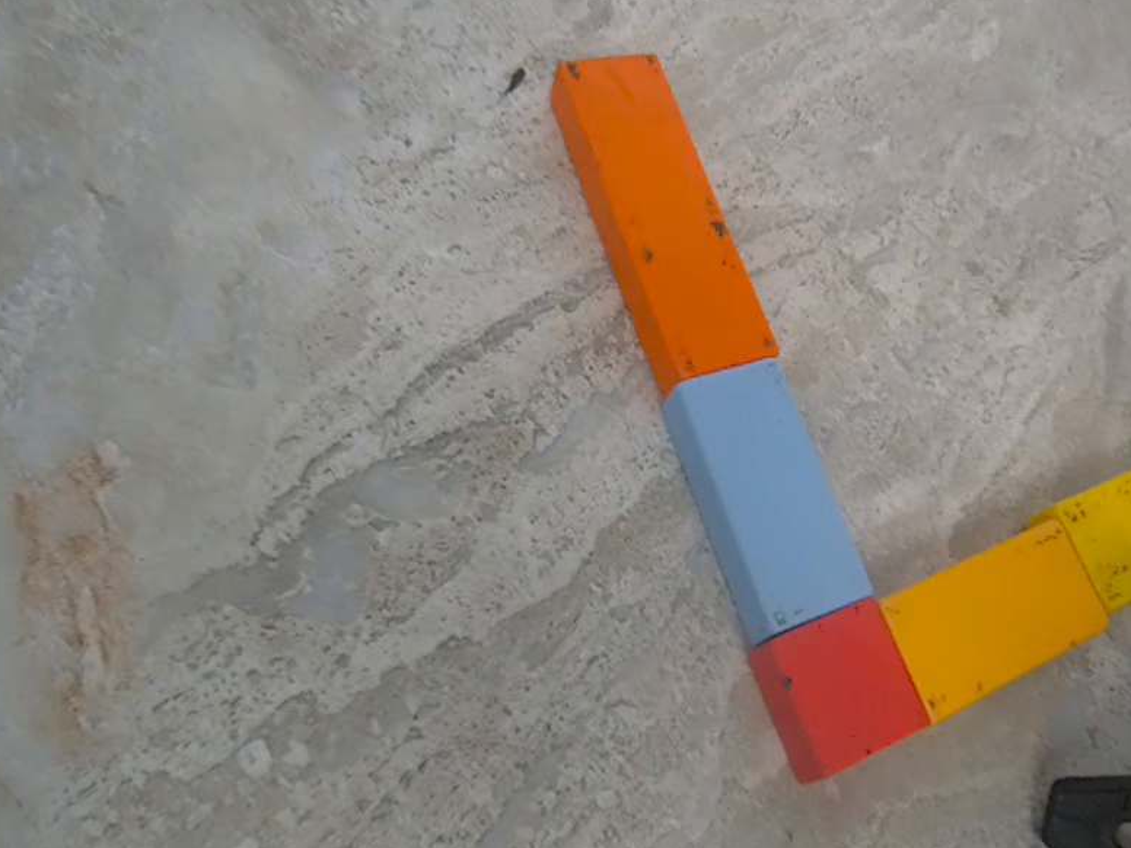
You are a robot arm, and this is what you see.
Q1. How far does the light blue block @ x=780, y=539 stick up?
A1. 1.5 centimeters.

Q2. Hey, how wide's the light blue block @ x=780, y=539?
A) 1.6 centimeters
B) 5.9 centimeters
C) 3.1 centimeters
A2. C) 3.1 centimeters

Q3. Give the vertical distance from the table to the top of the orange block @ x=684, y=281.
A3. 1.5 centimeters.

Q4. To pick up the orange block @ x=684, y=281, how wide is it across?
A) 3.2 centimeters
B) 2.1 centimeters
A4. A) 3.2 centimeters

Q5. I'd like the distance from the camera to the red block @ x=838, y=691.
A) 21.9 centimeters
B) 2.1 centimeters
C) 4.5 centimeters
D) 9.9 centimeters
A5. A) 21.9 centimeters

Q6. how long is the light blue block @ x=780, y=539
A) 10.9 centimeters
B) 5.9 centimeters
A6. B) 5.9 centimeters

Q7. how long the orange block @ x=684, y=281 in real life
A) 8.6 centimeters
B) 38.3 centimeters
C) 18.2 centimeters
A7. A) 8.6 centimeters

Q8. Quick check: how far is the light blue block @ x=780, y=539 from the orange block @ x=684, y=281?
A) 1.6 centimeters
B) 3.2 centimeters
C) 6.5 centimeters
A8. C) 6.5 centimeters

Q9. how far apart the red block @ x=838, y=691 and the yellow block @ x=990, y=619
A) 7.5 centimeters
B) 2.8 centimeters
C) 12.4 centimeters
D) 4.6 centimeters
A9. D) 4.6 centimeters

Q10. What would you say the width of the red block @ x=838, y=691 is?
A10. 3.2 centimeters.

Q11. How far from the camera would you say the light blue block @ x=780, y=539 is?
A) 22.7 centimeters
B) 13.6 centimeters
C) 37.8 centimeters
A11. A) 22.7 centimeters

